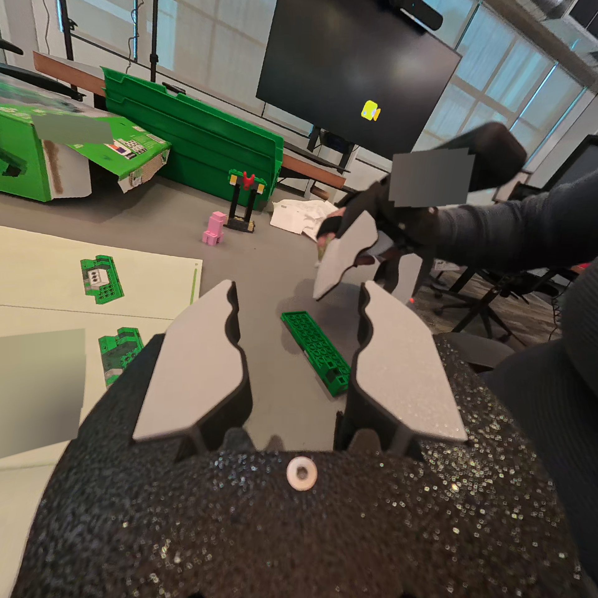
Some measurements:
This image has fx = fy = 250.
From the camera's viewpoint, the farther of the open instruction booklet at pixel (97,284) and the grey table at pixel (275,258) is the grey table.
In camera coordinates, the pink Lego pig at pixel (213,228) has a depth of 0.326 m.
From where the picture was taken, the green bin at pixel (194,139) is about 0.430 m away.
In this photo, of the spot at (252,48) and the long green Lego plate at pixel (315,349), the more distant one is the spot at (252,48).
As far as I can tell, the spot at (482,42) is 3.366 m from the camera.
The camera is separated from the spot at (545,59) by 3.574 m.
Along the camera's viewing axis, the spot at (535,451) is 0.202 m out.
